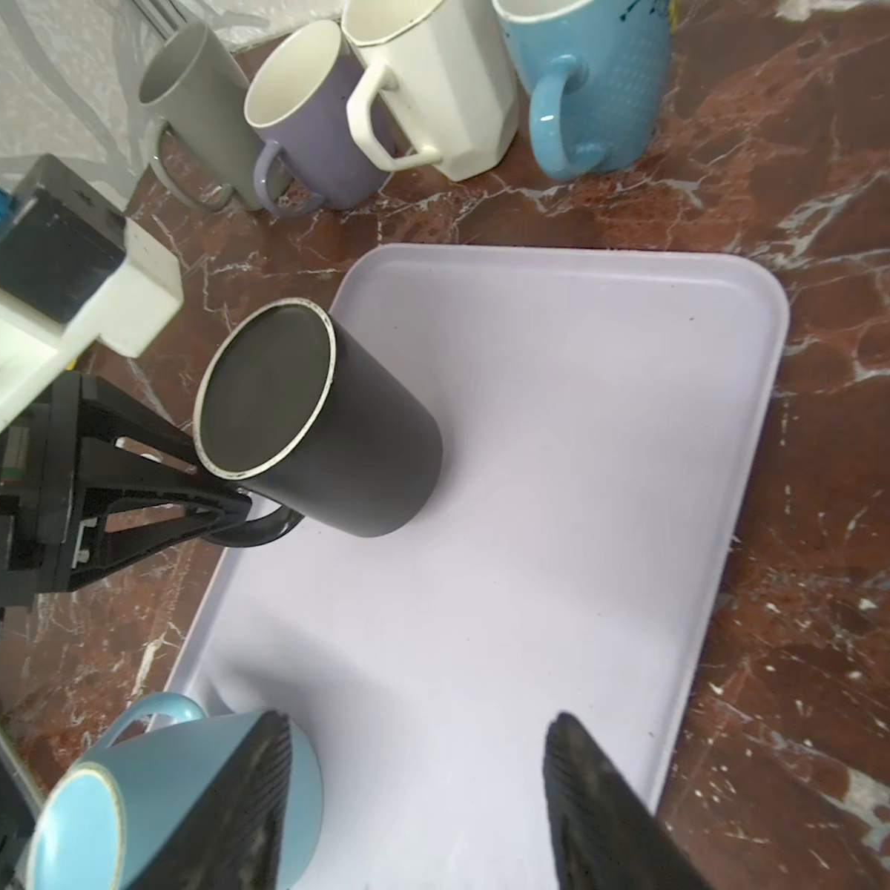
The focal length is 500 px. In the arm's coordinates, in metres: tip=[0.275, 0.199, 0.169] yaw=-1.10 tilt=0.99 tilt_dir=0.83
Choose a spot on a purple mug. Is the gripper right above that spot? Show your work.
Purple mug: at (302, 131)
Going straight down, the gripper lands at: (575, 708)
Offset right in the image ≈ -0.120 m
Offset up in the image ≈ 0.340 m
Image right, in the arm's axes = (cos(yaw), sin(yaw)) = (cos(-1.10), sin(-1.10)) = (0.454, -0.891)
Image up, in the arm's axes = (-sin(yaw), cos(yaw)) = (0.891, 0.454)
Move = offset right × image right + offset up × image up = -0.120 × (0.454, -0.891) + 0.340 × (0.891, 0.454) = (0.248, 0.261) m
New position = tip + move = (0.275, 0.199) + (0.248, 0.261) = (0.523, 0.460) m
Length of the move = √(0.248² + 0.261²) = 0.360 m
Lined up (within 0.02 m)? 0.360 ≥ 0.02, so no
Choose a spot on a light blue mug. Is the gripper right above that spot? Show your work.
Light blue mug: at (124, 795)
Going straight down, the gripper lands at: (575, 708)
Offset right in the image ≈ -0.152 m
Offset up in the image ≈ -0.026 m
Image right, in the arm's axes = (cos(yaw), sin(yaw)) = (cos(-1.10), sin(-1.10)) = (0.454, -0.891)
Image up, in the arm's axes = (-sin(yaw), cos(yaw)) = (0.891, 0.454)
Move = offset right × image right + offset up × image up = -0.152 × (0.454, -0.891) + (-0.026) × (0.891, 0.454) = (-0.092, 0.124) m
New position = tip + move = (0.275, 0.199) + (-0.092, 0.124) = (0.183, 0.323) m
Length of the move = √((-0.092)² + 0.124²) = 0.154 m
Lined up (within 0.02 m)? 0.154 ≥ 0.02, so no
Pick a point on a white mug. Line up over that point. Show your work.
White mug: at (430, 47)
Going straight down, the gripper lands at: (575, 708)
Offset right in the image ≈ -0.011 m
Offset up in the image ≈ 0.300 m
Image right, in the arm's axes = (cos(yaw), sin(yaw)) = (cos(-1.10), sin(-1.10)) = (0.454, -0.891)
Image up, in the arm's axes = (-sin(yaw), cos(yaw)) = (0.891, 0.454)
Move = offset right × image right + offset up × image up = -0.011 × (0.454, -0.891) + 0.300 × (0.891, 0.454) = (0.262, 0.146) m
New position = tip + move = (0.275, 0.199) + (0.262, 0.146) = (0.537, 0.345) m
Length of the move = √(0.262² + 0.146²) = 0.300 m
Lined up before the move (within 0.02 m)? 0.300 ≥ 0.02, so no
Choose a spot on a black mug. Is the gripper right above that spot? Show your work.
Black mug: at (311, 428)
Going straight down, the gripper lands at: (575, 708)
Offset right in the image ≈ -0.063 m
Offset up in the image ≈ 0.095 m
Image right, in the arm's axes = (cos(yaw), sin(yaw)) = (cos(-1.10), sin(-1.10)) = (0.454, -0.891)
Image up, in the arm's axes = (-sin(yaw), cos(yaw)) = (0.891, 0.454)
Move = offset right × image right + offset up × image up = -0.063 × (0.454, -0.891) + 0.095 × (0.891, 0.454) = (0.056, 0.099) m
New position = tip + move = (0.275, 0.199) + (0.056, 0.099) = (0.331, 0.298) m
Length of the move = √(0.056² + 0.099²) = 0.114 m
Lined up (within 0.02 m)? 0.114 ≥ 0.02, so no
